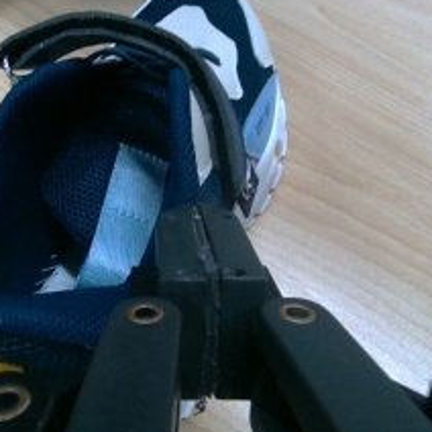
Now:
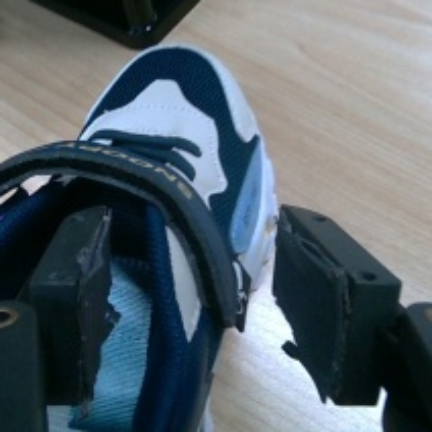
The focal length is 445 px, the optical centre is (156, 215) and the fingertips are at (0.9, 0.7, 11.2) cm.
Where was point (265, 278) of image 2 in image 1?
[271, 205]
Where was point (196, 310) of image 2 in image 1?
[208, 166]
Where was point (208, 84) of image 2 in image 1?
[232, 14]
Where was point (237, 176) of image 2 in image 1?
[252, 91]
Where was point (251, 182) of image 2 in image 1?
[265, 101]
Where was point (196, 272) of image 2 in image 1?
[211, 132]
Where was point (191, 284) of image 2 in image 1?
[206, 143]
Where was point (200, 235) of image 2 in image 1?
[218, 96]
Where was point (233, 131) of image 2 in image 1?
[252, 55]
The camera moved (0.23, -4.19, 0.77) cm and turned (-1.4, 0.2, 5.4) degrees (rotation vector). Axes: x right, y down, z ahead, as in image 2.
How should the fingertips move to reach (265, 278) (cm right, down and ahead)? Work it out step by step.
Match in image 1: (271, 205)
Lens distortion: small
Corrected for the turn = (271, 205) rotated by (1.4, -0.2, -5.4) degrees = (268, 183)
Parallax in y = 183 - 278 = -95 px
Pixels from centre = 183 - 215 = -32 px
Depth = (focal length · move down - pixels from centre · move ahead) / parallax = (445 · (-4.19) - (-32) · 0.77) / (-95) = (-1864.55 - (-24.64)) / (-95) = -1839.91 / (-95) = 19.4 cm
Right of the camera = (x - centre x) · depth / focal length = (265 - 156) · 19.4 / 445 = 4.8 cm
Down from the camera = (y - centre y) · depth / focal length = (278 - 215) · 19.4 / 445 = 2.7 cm
From the fingertips = (right, down, depth) - fingertips = (4.8, 2.7, 19.4) - (0.9, 0.7, 11.2) = (3.9, 2.0, 8.2) cm
Between the fingers? no
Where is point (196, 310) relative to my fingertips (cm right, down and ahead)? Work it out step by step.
Match in image 1: (208, 166)
Lens distortion: small
Corrected for the turn = (208, 166) rotated by (1.4, -0.2, -5.4) degrees = (201, 150)
Parallax in y = 150 - 310 = -160 px
Pixels from centre = 150 - 215 = -65 px
Depth = (focal length · move down - pixels from centre · move ahead) / parallax = (445 · (-4.19) - (-65) · 0.77) / (-160) = (-1864.55 - (-50.05)) / (-160) = -1814.5 / (-160) = 11.3 cm
Right of the camera = (x - centre x) · depth / focal length = (196 - 156) · 11.3 / 445 = 1.0 cm
Down from the camera = (y - centre y) · depth / focal length = (310 - 215) · 11.3 / 445 = 2.4 cm
From the fingertips = (right, down, depth) - fingertips = (1.0, 2.4, 11.3) - (0.9, 0.7, 11.2) = (0.1, 1.7, 0.1) cm
Between the fingers? maybe
